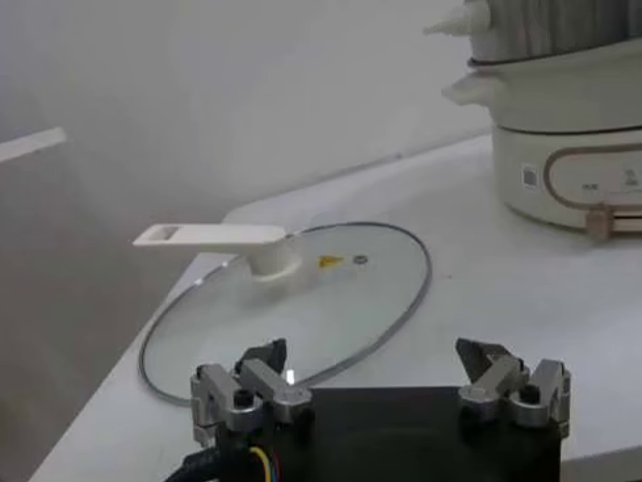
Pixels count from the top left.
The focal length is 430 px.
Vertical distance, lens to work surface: 20.0 cm.
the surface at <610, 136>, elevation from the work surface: 9.1 cm.
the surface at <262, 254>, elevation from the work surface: 5.1 cm.
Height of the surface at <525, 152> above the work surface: 7.7 cm.
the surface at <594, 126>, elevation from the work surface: 9.9 cm.
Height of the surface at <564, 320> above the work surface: 0.0 cm.
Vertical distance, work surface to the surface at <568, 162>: 7.2 cm.
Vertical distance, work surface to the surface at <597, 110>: 11.0 cm.
